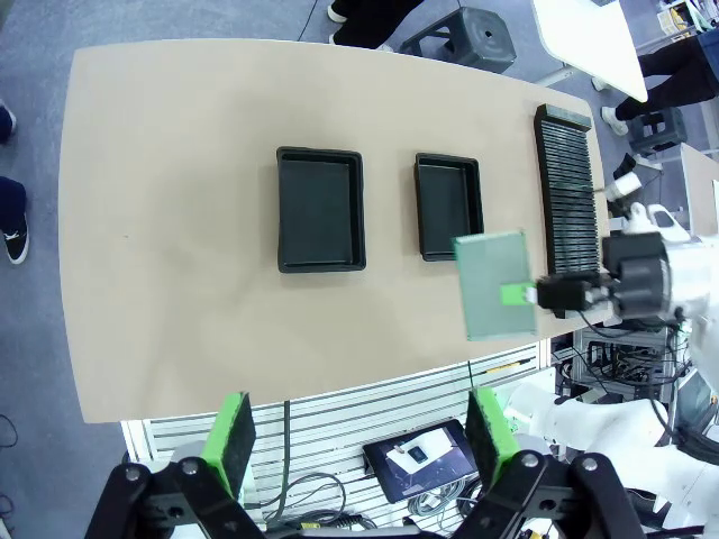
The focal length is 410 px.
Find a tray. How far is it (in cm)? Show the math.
Pixel: (320, 180)
Opposite edges: (279, 210), (361, 209)
Apparent size = √((361 - 279)² + (210 - 209)²) = 82 px
True size ≈ 12.9 cm
Distance from the camera = focal length × true size / apparent size = 410 × 12.9 / 82 = 64.5 cm
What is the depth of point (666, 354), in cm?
145.7
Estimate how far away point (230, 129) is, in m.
0.58
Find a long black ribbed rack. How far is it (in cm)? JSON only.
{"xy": [560, 129], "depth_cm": 83.0}
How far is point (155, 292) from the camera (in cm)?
53.9
